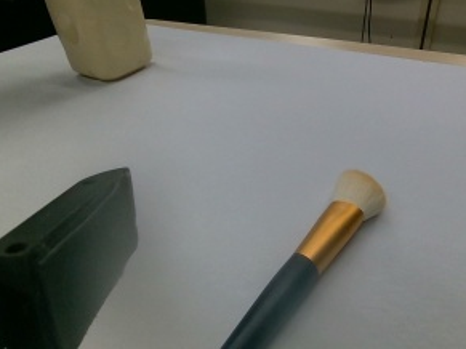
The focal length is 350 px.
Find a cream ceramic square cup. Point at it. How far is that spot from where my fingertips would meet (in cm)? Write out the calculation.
Where the fingertips would meet: at (299, 176), depth ≈ 11.2 cm
Cream ceramic square cup: at (93, 7), depth ≈ 36.5 cm
Ahead = object depth - fingertip depth = 36.5 - 11.2 = 25.3 cm
Right of the fingertips ≈ -19.7 cm
Down from the fingertips ≈ -16.4 cm
Distance = √(ahead² + right² + down²) = √(25.3² + (-19.7)² + (-16.4)²) = 36.0 cm
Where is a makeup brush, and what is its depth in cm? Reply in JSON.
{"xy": [357, 202], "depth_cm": 20.2}
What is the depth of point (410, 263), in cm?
18.6
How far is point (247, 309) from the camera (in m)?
0.17
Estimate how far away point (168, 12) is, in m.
1.24
